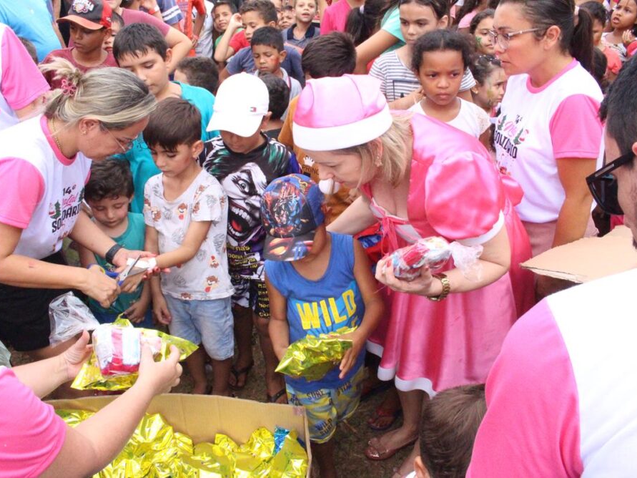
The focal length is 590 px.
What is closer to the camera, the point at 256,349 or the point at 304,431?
the point at 304,431

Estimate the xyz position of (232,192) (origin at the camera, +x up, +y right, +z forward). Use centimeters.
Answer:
(25, -46, 316)

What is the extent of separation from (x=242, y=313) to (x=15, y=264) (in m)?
1.44

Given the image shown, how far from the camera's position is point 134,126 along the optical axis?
8.12ft

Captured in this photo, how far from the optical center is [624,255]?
6.99ft

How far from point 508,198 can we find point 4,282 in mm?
2074

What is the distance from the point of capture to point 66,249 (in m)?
3.93

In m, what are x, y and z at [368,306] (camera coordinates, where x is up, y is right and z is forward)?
(-0.30, 0.22, 2.60)

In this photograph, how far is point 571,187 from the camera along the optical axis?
242 cm

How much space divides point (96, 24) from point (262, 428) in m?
2.87

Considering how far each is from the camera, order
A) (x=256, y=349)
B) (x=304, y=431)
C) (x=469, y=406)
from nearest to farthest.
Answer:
1. (x=469, y=406)
2. (x=304, y=431)
3. (x=256, y=349)

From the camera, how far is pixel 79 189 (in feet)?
8.73

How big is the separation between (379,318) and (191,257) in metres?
1.03

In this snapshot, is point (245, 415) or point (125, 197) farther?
point (125, 197)

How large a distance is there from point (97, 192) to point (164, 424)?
1254mm

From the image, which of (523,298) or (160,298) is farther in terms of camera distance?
(160,298)

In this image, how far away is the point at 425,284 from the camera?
202 centimetres

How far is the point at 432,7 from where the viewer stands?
3.70 meters

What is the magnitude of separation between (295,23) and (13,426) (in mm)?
6082

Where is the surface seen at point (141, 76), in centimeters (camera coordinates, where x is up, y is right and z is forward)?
(100, -110, 362)

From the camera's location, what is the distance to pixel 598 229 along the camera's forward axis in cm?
355

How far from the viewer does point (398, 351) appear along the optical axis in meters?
2.61

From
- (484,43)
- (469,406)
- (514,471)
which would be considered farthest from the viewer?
(484,43)
